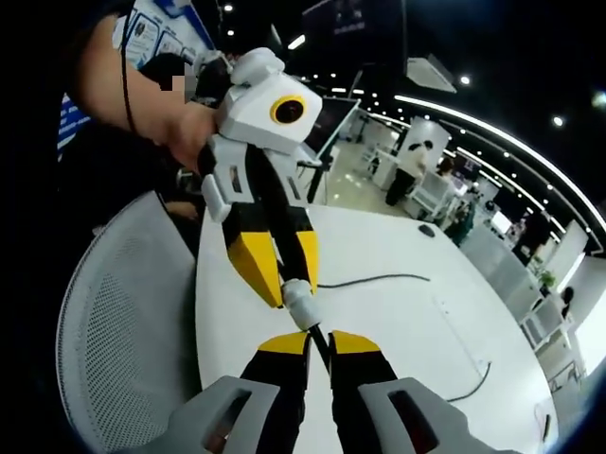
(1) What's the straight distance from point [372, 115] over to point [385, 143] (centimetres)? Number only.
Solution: 104.8
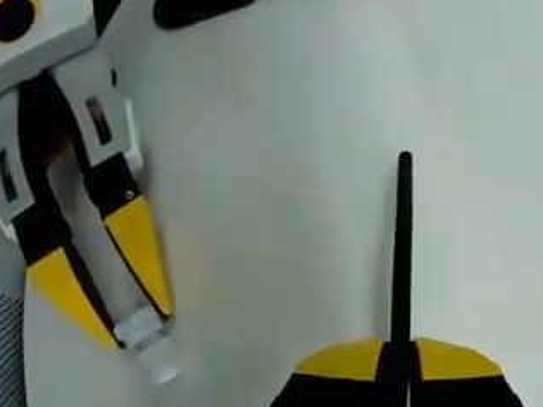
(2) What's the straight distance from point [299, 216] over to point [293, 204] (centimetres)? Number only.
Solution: 0.7
